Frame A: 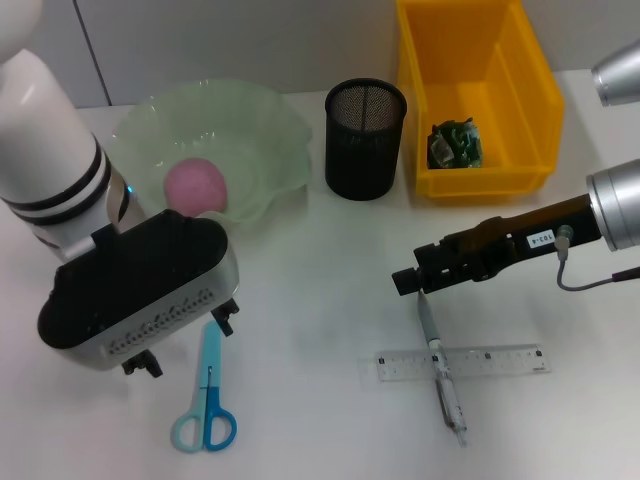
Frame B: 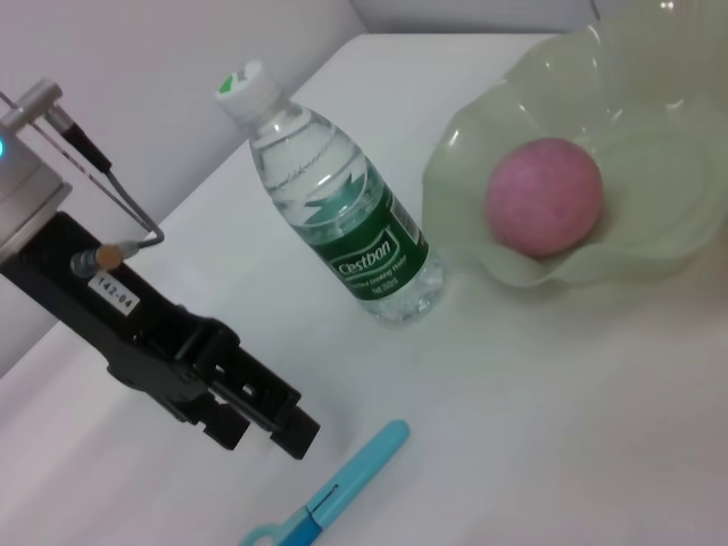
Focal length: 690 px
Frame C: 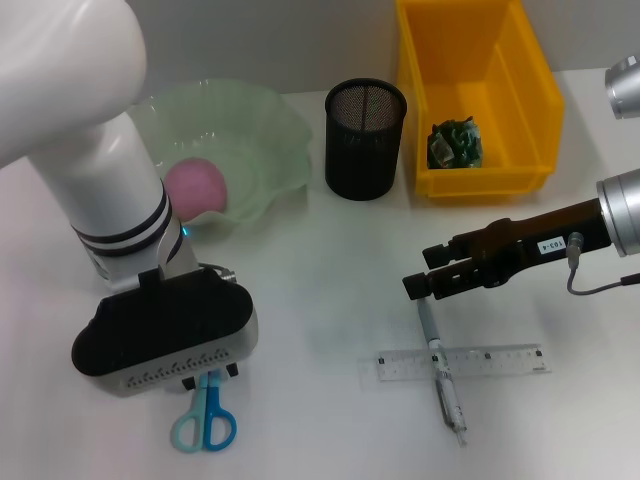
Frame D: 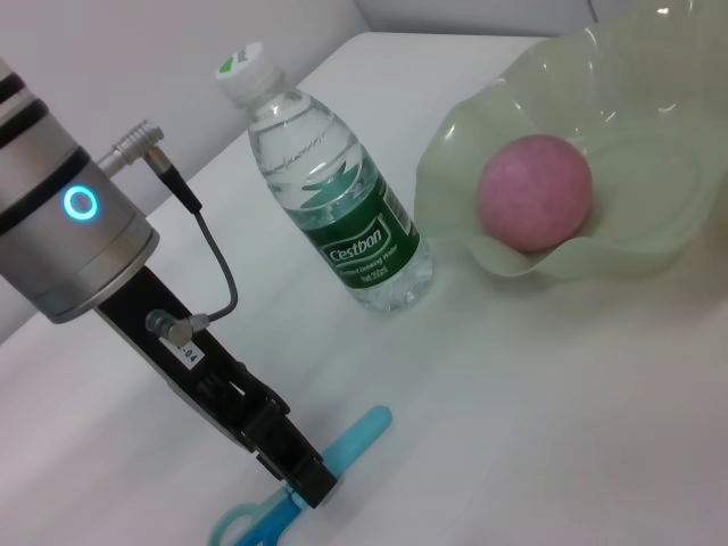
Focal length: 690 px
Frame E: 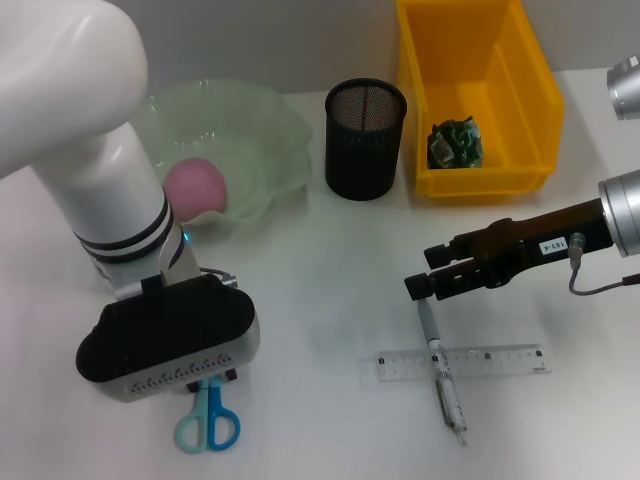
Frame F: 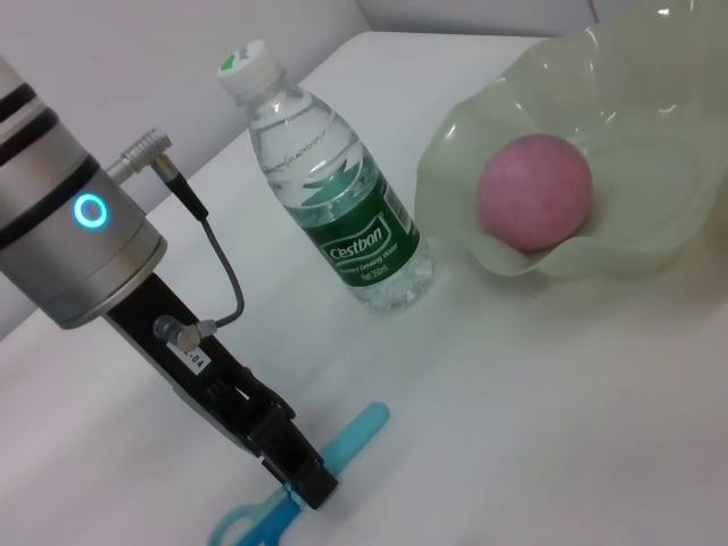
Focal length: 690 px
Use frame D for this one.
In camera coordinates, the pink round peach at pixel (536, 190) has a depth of 15 inches.
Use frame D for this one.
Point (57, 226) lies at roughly 10 inches from the camera.
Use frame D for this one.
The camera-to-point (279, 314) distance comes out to 20 inches.
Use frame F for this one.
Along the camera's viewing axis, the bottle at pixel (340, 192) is 15 inches out.
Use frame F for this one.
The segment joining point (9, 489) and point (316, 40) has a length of 23 inches.
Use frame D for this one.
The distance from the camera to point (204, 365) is 12 inches.
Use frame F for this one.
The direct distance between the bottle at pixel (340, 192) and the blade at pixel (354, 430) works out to 5 inches.
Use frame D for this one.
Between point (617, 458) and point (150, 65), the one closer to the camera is point (617, 458).
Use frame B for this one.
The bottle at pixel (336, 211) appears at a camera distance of 15 inches.
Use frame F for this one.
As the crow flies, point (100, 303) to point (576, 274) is 9 inches.
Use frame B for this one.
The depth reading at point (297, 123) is 14 inches.
